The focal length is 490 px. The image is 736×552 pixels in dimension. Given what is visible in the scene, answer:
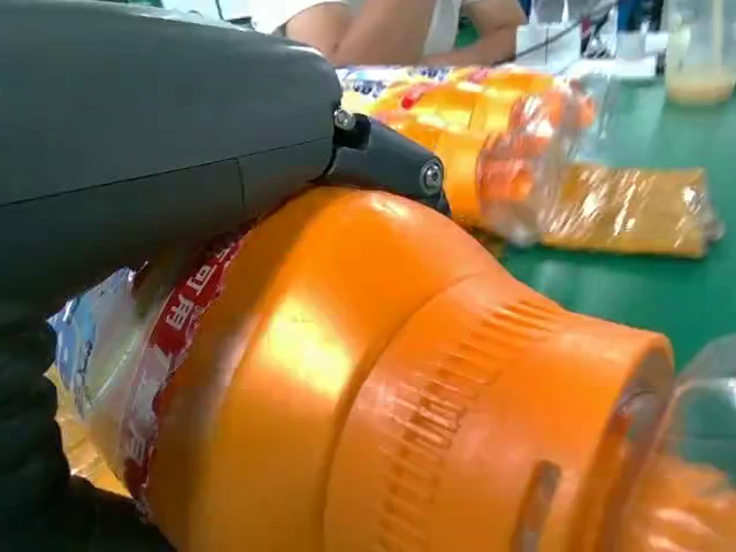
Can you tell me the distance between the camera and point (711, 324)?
21.4 centimetres

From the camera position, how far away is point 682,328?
0.705 ft

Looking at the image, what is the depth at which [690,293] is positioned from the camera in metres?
0.23

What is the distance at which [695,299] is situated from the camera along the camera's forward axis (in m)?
0.23

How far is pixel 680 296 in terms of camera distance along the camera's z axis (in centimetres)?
23.4

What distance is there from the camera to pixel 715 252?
26.3 cm

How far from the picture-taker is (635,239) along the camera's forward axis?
272 mm
